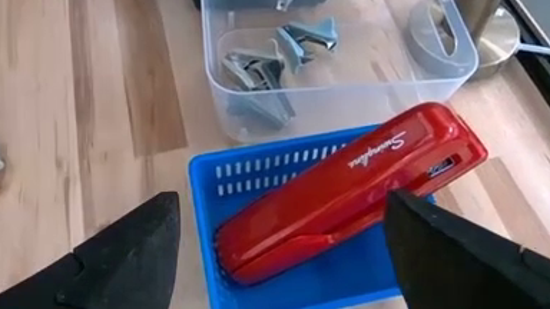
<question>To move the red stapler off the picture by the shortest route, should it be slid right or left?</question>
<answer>right</answer>
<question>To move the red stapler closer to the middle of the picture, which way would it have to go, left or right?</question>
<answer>left</answer>
